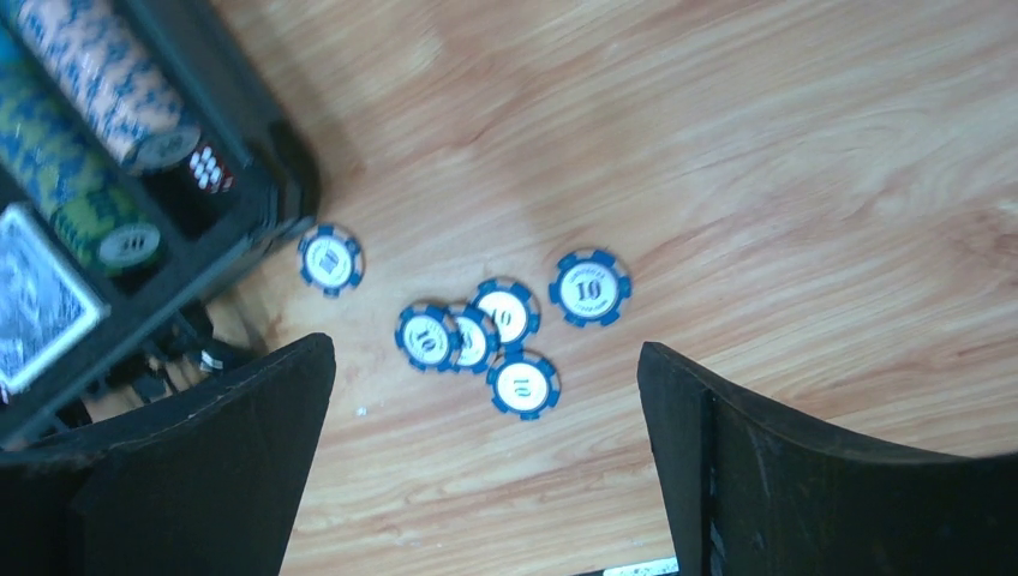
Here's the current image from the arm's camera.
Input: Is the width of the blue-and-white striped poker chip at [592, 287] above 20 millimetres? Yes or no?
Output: yes
